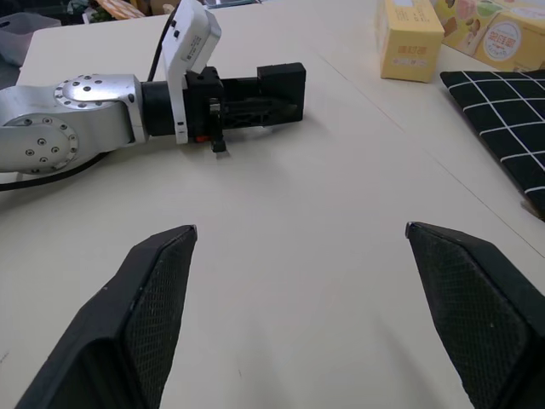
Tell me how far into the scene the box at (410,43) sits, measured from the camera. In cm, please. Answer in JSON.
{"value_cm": 38.4}

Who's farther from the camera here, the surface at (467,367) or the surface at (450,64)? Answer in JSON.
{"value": "surface at (450,64)"}

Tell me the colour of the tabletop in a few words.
Off-white

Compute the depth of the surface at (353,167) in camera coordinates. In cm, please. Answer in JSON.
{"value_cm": 30.5}

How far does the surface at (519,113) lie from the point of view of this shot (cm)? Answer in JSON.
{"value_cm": 33.3}

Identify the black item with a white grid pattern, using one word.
Cloth

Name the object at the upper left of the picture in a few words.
A robot arm

